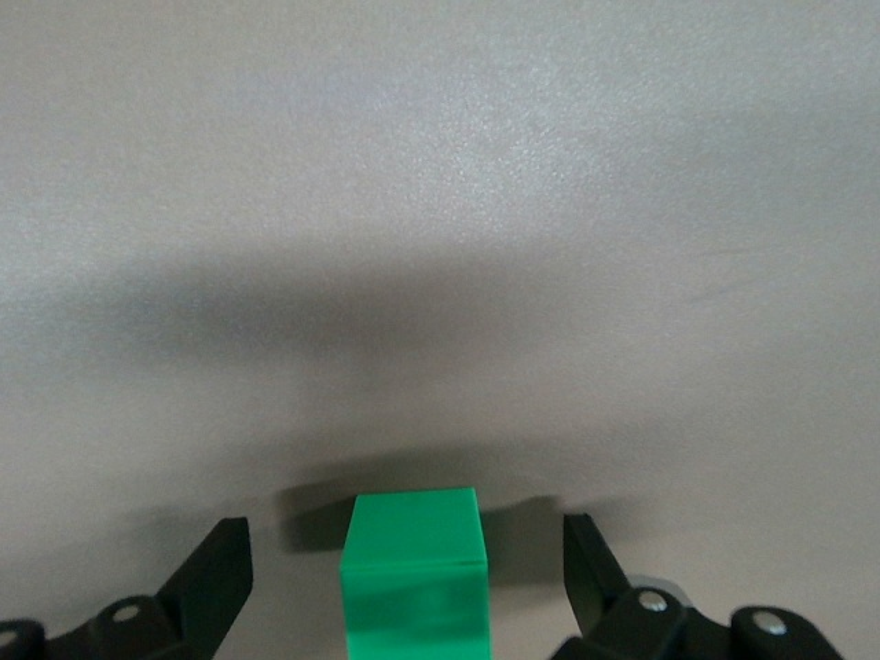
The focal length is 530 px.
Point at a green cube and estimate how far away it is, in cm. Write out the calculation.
Location: (414, 556)
Opposite edges: (341, 578), (487, 573)
Size in the image = √((487 - 341)² + (578 - 573)²) = 146 px
Physical size ≈ 3.3 cm
Depth = focal length × physical size / size in the image = 530 × 3.3 / 146 = 12.0 cm
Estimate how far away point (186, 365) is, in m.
0.143
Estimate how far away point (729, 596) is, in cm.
16.1
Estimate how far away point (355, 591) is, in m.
0.122
